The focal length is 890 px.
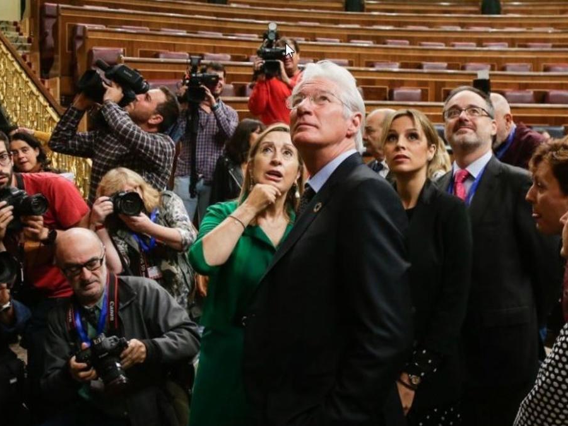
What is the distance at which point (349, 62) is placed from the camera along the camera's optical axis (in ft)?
29.7

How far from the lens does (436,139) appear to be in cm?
227

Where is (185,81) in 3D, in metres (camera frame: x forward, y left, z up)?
(4.19, 0.46, 0.62)

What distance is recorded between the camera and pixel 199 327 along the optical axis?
108 inches

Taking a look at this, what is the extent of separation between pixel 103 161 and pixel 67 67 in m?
4.85

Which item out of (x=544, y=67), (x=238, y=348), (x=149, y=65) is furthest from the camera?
(x=544, y=67)

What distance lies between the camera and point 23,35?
958 centimetres

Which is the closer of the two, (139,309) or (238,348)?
(238,348)

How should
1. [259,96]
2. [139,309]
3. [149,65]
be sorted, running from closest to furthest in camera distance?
[139,309], [259,96], [149,65]

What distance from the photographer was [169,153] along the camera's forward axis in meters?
3.34

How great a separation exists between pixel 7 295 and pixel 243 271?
3.21 ft

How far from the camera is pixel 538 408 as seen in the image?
4.77 feet

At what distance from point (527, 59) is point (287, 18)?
9.55ft

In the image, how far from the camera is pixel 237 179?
12.1 ft

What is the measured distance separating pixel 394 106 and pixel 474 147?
16.5 ft

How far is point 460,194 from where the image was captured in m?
2.36

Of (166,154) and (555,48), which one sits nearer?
(166,154)

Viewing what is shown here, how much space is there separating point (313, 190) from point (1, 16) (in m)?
11.1

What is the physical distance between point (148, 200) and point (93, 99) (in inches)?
24.1

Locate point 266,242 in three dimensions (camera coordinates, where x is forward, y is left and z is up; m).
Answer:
(2.03, 0.04, -0.07)

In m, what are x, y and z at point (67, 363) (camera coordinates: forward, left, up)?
(2.42, 0.59, -0.41)

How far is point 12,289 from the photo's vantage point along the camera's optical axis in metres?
2.87

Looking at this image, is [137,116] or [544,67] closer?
[137,116]
